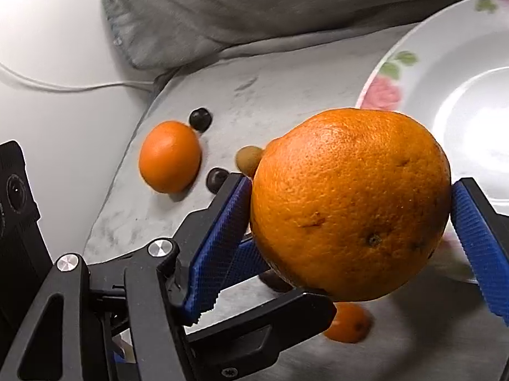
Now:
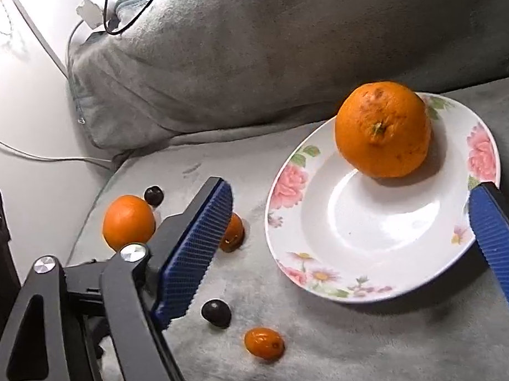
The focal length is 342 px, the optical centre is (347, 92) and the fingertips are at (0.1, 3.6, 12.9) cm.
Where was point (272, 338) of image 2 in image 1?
[354, 317]
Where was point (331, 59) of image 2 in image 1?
out of view
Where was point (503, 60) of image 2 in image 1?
out of view
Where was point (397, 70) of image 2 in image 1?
out of view
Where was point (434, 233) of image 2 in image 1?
out of view
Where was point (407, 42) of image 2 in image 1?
out of view
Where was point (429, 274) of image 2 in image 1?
out of view
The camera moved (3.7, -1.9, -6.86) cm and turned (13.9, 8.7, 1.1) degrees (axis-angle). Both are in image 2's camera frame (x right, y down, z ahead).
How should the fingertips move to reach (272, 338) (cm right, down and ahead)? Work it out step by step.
In image 1: (354, 317)
Lens distortion: too large to triangulate
Estimated depth ≈ 18.3 cm
Right of the camera ≈ -5.1 cm
Down from the camera ≈ 16.6 cm
From the fingertips = (right, down, depth) − fingertips = (-5.1, 16.6, 18.3) − (0.1, 3.6, 12.9) = (-5.2, 13.0, 5.4) cm
Between the fingers? no
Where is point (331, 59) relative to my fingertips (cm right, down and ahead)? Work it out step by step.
In image 1: out of view, so can't triangulate
Estimated depth ≈ 30.8 cm
Right of the camera = (x − centre x) × depth ÷ focal length = (331 − 347) × 30.8 ÷ 342 = -1.4 cm
Down from the camera = (y − centre y) × depth ÷ focal length = (59 − 92) × 30.8 ÷ 342 = -3.0 cm
From the fingertips = (right, down, depth) − fingertips = (-1.4, -3.0, 30.8) − (0.1, 3.6, 12.9) = (-1.5, -6.6, 17.9) cm
Between the fingers? no
